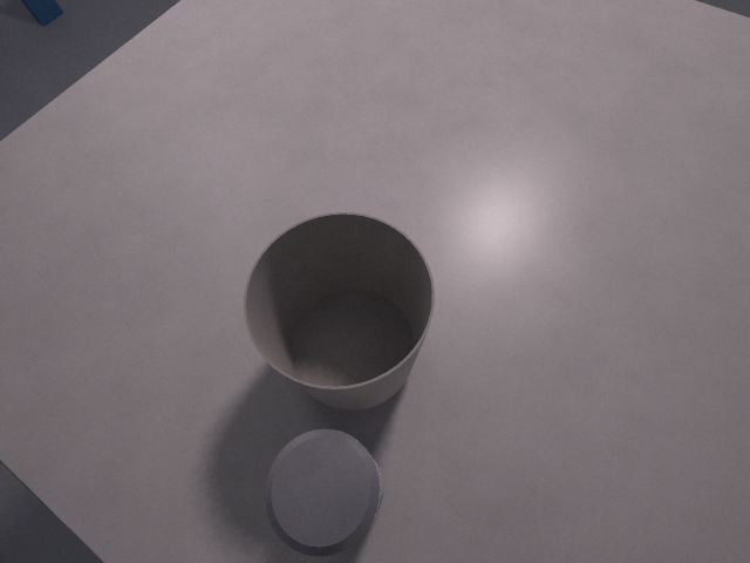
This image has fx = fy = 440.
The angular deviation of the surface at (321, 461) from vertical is 90 degrees.
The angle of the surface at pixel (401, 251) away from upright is 3 degrees.
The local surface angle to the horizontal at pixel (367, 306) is 0 degrees.
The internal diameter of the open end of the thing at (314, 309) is 11.0 cm.
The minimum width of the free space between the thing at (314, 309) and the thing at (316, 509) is 2.2 cm.
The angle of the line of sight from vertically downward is 25 degrees.
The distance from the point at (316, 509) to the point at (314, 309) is 19.4 cm.
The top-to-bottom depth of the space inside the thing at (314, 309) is 10.6 cm.
